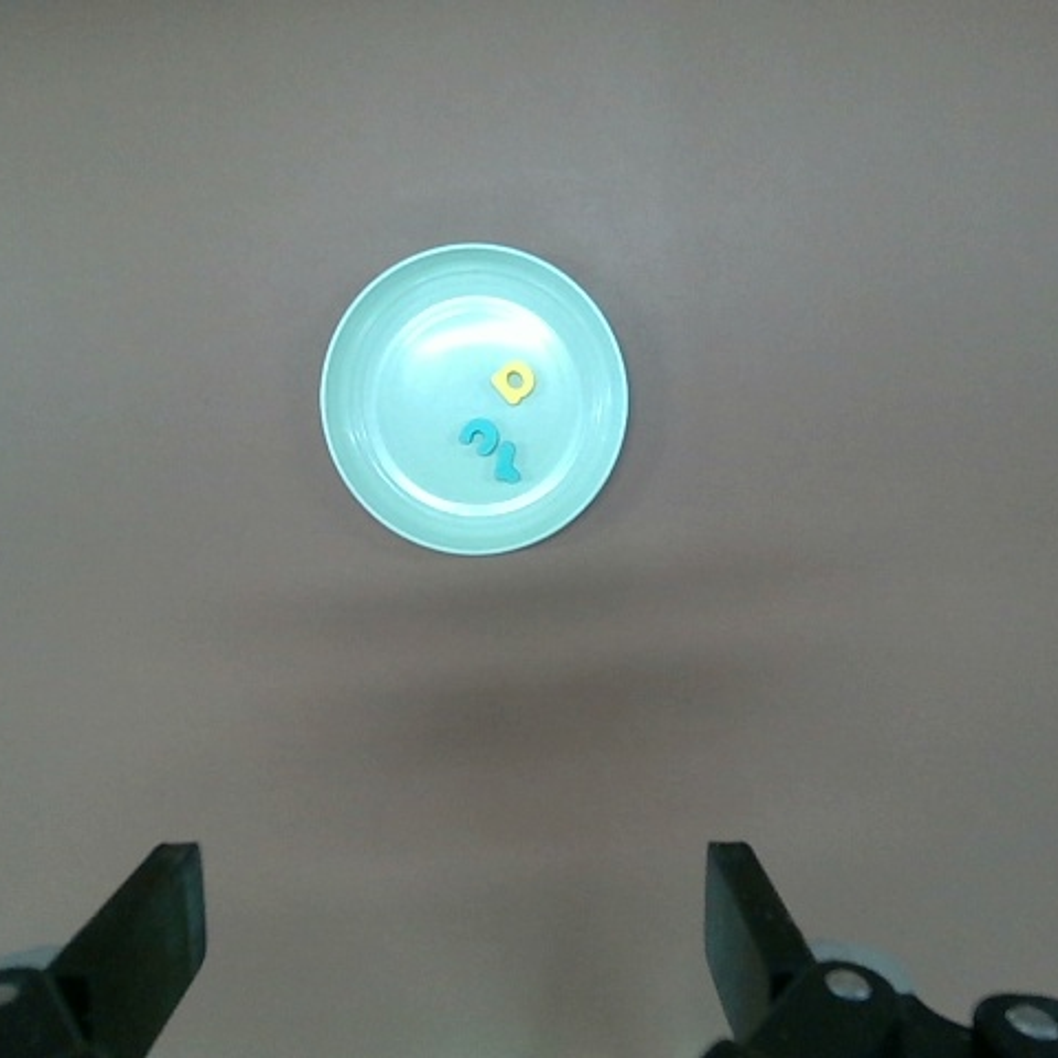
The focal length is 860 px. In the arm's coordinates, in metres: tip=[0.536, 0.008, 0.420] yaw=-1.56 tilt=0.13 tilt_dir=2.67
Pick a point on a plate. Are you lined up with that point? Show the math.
Plate: pixel (472, 395)
Spot straight below the gripper: (533, 506)
Error right in the picture ≈ -0.039 m
Error up in the picture ≈ 0.073 m
Picture right, in the arm's axes = (cos(yaw), sin(yaw)) = (cos(-1.56), sin(-1.56)) = (0.011, -1.000)
Picture up, in the arm's axes = (-sin(yaw), cos(yaw)) = (1.000, 0.011)
Move = error right · picture right + error up · picture up = -0.039 · (0.011, -1.000) + 0.073 · (1.000, 0.011) = (0.073, 0.040) m
Goal = tip + move = (0.536, 0.008) + (0.073, 0.040) = (0.609, 0.048) m
Length of the move = √(0.073² + 0.040²) = 0.083 m
Lined up (within 0.02 m)? 0.083 ≥ 0.02, so no
